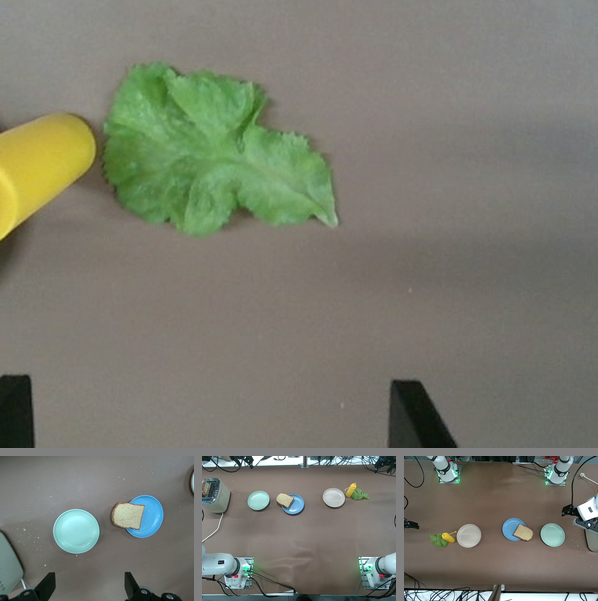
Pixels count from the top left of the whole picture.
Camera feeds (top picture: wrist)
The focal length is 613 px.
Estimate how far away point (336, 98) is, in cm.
40.9
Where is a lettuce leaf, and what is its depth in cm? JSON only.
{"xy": [213, 153], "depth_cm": 41.2}
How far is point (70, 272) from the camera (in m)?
0.450
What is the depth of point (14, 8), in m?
0.406
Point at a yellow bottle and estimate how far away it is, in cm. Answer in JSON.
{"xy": [7, 180], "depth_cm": 29.3}
